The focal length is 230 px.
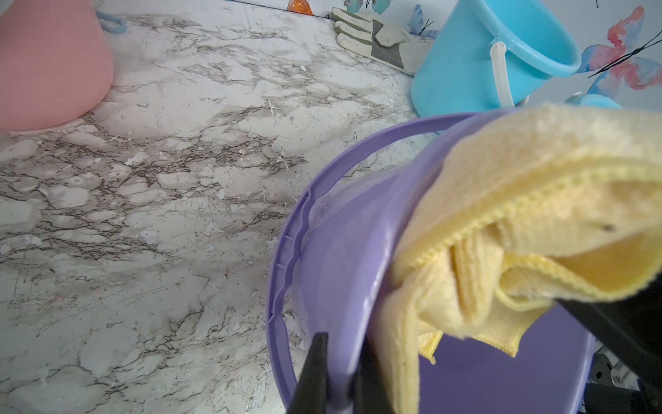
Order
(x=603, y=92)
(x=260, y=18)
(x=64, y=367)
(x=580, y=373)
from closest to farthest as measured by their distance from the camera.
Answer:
1. (x=580, y=373)
2. (x=64, y=367)
3. (x=260, y=18)
4. (x=603, y=92)

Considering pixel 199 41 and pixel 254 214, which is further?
pixel 199 41

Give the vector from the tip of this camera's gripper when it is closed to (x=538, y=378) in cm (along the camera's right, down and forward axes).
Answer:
(14.0, 5.7, 6.3)

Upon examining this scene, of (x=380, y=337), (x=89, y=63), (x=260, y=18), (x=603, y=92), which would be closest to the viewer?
(x=380, y=337)

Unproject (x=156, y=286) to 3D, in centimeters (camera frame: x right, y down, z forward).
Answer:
(-17.4, 6.9, 22.6)

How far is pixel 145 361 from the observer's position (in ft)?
0.671

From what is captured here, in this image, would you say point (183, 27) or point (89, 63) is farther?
point (183, 27)

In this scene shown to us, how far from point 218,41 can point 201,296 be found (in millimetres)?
358

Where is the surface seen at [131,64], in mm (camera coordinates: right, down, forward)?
(-266, -180, 303)

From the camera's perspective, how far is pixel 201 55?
0.345 m

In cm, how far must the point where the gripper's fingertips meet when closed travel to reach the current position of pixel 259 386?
18.3

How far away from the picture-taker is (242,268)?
0.844 feet

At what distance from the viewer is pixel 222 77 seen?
342mm

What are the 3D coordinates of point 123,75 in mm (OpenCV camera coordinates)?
(-268, -162, 295)

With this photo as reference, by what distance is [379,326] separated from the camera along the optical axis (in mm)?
74

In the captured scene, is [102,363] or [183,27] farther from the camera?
[183,27]

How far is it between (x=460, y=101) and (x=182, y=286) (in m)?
0.467

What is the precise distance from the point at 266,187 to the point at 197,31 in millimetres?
270

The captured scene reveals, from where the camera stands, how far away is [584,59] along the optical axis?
0.495 meters

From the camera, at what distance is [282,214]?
0.295m

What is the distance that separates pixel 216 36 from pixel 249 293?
37.6 cm

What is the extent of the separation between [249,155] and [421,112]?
33.3cm

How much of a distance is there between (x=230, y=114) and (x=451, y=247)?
34.1 cm

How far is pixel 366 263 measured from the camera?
0.072 meters

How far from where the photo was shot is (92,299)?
20.8 centimetres

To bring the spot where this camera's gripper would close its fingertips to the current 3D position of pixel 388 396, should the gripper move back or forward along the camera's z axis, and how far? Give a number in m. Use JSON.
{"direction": "back", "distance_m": 0.027}

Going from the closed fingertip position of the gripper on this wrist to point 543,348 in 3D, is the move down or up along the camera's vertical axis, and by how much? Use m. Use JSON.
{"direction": "down", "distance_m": 0.040}
